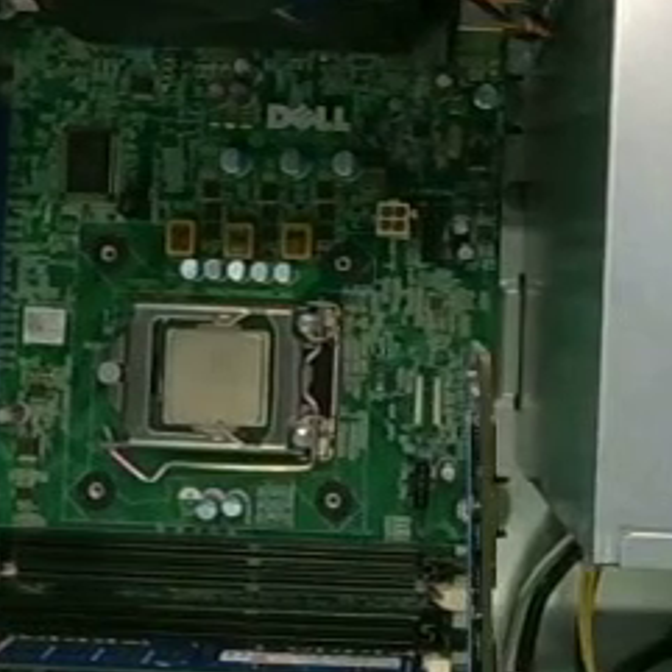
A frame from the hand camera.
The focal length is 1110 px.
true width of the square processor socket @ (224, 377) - 4.5 centimetres
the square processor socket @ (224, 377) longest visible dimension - 6.6 centimetres
